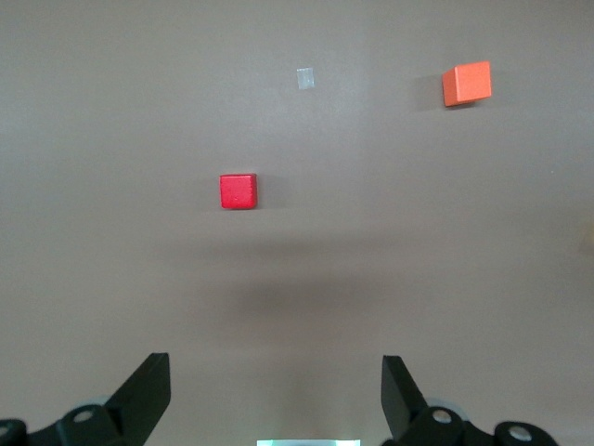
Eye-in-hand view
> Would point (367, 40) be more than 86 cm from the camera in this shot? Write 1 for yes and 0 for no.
0
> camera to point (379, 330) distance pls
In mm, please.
626
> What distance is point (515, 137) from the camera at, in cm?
56.5
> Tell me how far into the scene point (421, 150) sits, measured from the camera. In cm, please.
56.9
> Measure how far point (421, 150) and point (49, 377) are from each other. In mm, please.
757
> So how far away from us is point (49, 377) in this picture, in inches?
25.3
